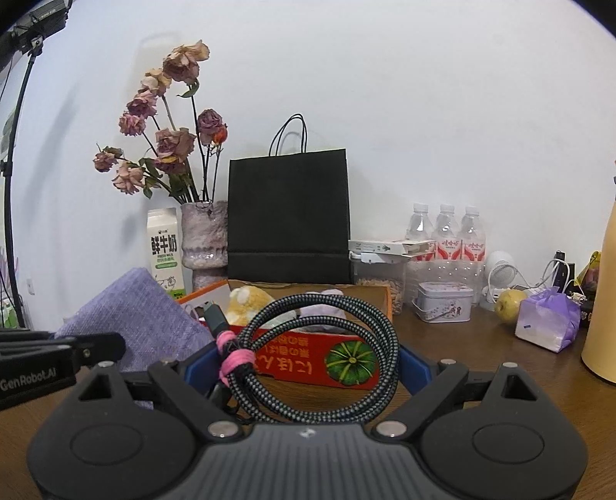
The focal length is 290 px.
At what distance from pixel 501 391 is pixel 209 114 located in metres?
0.587

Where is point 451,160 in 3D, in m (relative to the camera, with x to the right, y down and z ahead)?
(0.326, -0.268, 0.557)

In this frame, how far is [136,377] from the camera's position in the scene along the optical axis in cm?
7.7

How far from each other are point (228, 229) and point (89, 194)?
2.236 feet

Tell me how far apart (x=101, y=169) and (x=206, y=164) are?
0.306m

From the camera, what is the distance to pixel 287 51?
56.7 centimetres

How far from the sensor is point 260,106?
2.018ft

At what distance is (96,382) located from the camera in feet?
0.216

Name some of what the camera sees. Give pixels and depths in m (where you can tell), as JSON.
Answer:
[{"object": "small tin", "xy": [442, 305], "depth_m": 0.492}, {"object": "wooden table", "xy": [481, 346], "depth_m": 0.386}, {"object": "yellow plush toy", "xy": [246, 300], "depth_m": 0.375}, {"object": "coiled braided cable", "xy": [319, 350]}]

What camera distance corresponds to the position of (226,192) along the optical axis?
0.679 m

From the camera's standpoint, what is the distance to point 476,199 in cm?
56.3

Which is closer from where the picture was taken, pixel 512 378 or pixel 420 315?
pixel 512 378

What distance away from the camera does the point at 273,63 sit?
581mm

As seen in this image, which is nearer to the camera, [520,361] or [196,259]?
[520,361]

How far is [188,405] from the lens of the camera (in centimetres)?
6.3

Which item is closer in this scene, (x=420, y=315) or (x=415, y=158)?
(x=420, y=315)

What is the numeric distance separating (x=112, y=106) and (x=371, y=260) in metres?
0.996

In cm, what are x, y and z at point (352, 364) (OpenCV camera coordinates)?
(4.8, 9.5, 30.3)
